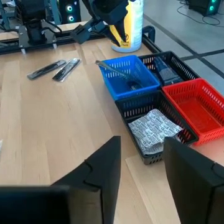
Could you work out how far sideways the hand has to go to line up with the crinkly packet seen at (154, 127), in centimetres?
right by 5.0

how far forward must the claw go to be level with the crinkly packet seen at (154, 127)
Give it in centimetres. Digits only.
28.3

